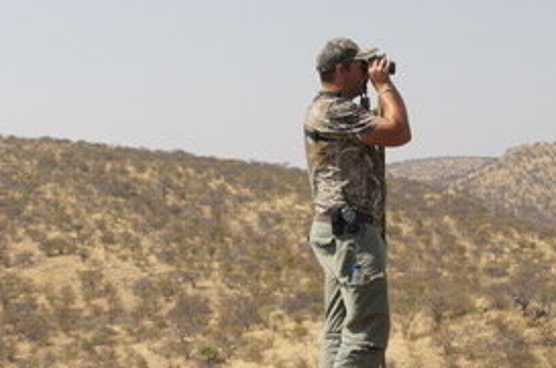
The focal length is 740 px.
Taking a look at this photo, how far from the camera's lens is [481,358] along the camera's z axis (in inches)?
714

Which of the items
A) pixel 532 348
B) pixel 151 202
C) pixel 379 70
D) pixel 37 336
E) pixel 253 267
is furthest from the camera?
pixel 151 202

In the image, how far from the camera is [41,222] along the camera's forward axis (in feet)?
118

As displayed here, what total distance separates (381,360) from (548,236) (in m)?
32.2

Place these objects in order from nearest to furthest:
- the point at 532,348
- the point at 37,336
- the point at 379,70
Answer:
1. the point at 379,70
2. the point at 532,348
3. the point at 37,336

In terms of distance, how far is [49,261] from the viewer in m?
31.6

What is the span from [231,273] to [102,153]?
22.6 m

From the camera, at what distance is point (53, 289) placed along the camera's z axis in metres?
28.7

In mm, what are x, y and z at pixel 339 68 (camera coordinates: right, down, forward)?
(393, -724, 4739)

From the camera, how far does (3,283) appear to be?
29.1 m

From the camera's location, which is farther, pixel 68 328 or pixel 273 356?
pixel 68 328

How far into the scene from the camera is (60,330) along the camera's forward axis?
24323 mm

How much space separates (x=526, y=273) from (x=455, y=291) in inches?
218

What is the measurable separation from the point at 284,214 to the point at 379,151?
33.4 meters

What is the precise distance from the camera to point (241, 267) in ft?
97.2

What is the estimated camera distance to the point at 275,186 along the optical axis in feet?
142

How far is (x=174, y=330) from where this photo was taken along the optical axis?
23063mm

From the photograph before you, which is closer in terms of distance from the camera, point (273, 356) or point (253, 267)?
point (273, 356)

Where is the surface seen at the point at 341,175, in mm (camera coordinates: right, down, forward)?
(402, -47, 4677)

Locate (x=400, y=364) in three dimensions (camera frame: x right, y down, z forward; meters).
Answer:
(3.06, 4.54, 18.14)

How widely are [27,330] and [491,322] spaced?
14633 mm

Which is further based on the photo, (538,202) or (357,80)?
(538,202)

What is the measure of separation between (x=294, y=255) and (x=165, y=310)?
23.8 ft
